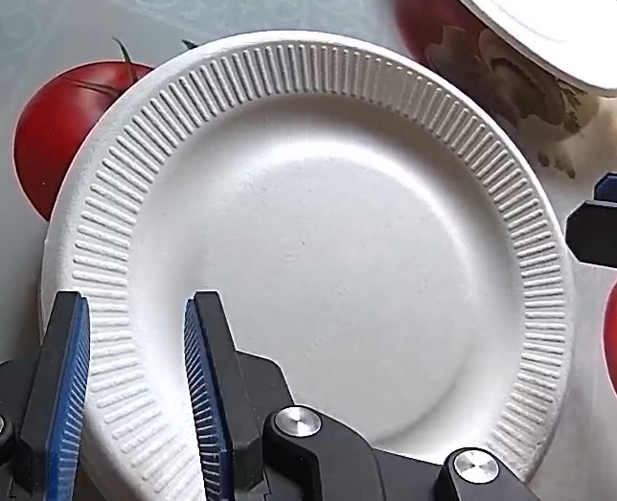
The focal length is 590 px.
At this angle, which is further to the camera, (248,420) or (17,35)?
(17,35)

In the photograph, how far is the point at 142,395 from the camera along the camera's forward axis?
0.143 meters

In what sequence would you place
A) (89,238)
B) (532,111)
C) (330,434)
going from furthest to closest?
(532,111)
(89,238)
(330,434)

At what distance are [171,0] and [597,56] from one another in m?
0.232

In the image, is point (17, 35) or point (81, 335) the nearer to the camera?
point (81, 335)

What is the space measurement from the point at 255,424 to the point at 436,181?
0.142 meters

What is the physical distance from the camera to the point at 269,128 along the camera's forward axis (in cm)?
18.6

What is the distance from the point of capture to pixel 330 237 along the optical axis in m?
0.186

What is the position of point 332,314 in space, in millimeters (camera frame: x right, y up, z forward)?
(8, -19, 178)

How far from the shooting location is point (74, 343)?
0.099 m

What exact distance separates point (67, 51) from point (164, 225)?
0.241 ft

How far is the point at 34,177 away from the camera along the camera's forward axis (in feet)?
0.529

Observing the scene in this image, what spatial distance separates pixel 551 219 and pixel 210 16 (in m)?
0.149

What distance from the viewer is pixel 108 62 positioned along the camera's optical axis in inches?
7.18

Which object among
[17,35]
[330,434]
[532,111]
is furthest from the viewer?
[532,111]

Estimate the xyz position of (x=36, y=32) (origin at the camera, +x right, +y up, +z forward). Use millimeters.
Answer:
(-91, 75, 175)

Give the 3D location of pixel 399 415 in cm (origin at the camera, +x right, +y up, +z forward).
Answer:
(3.0, -5.0, 17.6)

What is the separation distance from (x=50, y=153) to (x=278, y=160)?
0.072m

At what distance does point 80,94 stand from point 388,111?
10.6 cm

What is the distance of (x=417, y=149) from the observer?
0.676ft

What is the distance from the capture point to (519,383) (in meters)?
0.181

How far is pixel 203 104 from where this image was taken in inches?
6.82
